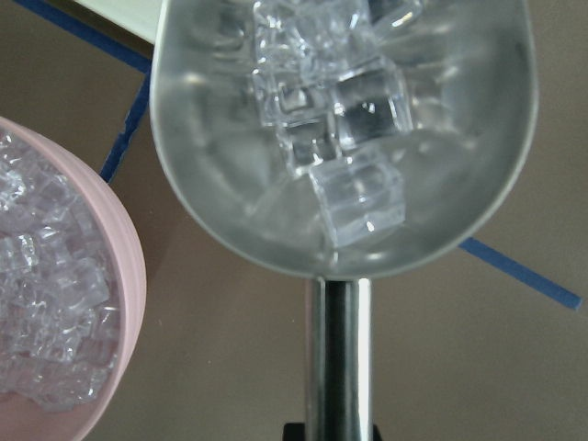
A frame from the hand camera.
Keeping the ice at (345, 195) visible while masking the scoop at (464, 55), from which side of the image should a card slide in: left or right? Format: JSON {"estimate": "right"}
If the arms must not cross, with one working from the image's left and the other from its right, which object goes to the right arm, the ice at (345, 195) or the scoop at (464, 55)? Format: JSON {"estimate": "the scoop"}
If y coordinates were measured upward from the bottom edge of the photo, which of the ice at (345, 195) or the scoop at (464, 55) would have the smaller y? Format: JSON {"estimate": "the ice"}
